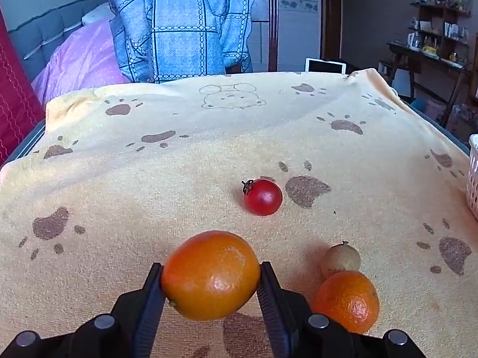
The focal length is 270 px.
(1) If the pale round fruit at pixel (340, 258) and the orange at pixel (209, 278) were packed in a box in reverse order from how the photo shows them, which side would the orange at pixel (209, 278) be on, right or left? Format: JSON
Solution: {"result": "right"}
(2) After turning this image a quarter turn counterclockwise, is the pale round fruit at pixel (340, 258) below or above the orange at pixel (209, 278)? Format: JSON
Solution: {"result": "above"}
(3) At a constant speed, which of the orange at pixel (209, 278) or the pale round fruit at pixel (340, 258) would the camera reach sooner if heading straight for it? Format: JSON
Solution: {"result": "the orange"}
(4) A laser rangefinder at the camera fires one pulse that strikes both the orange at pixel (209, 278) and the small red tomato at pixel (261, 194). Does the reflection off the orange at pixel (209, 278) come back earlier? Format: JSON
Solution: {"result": "yes"}
